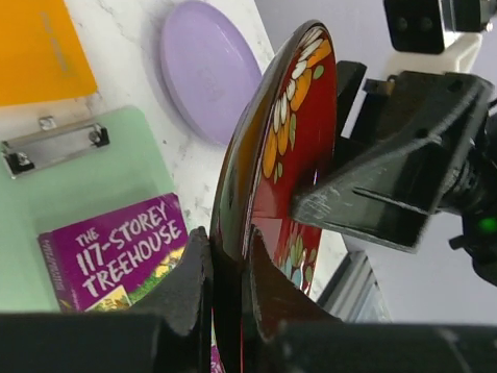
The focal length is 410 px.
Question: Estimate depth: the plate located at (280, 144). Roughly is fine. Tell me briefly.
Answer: Roughly 172mm.

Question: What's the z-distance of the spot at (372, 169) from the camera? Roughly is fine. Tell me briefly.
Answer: Maybe 213mm.

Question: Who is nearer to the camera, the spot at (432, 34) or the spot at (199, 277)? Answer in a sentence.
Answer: The closer one is the spot at (199, 277).

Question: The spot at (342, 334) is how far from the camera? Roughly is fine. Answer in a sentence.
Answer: It's 33mm away.

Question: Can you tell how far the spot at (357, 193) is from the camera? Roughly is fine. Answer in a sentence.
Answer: The spot at (357, 193) sits about 213mm away.

